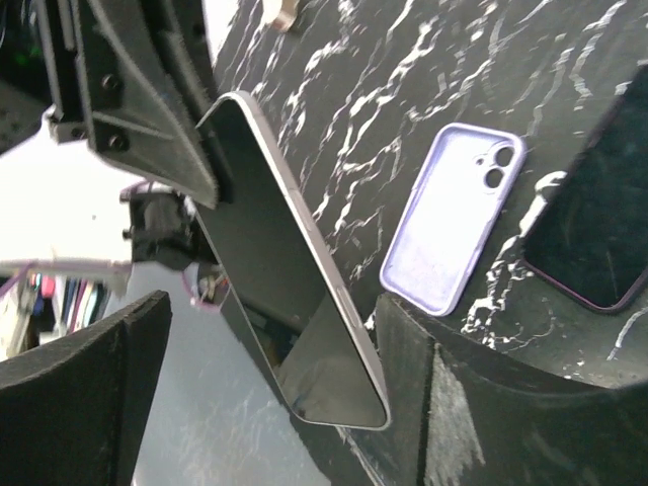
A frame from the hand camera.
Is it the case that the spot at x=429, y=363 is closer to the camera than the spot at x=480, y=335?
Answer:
yes
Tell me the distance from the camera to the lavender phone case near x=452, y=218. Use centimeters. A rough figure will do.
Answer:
37cm
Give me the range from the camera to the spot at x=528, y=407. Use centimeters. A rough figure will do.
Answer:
6cm
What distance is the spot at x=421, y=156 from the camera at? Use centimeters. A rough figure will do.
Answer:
40cm
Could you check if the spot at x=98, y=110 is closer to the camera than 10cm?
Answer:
no
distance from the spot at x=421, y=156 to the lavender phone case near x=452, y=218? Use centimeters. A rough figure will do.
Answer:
7cm
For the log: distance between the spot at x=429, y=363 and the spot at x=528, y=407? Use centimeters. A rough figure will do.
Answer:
4cm
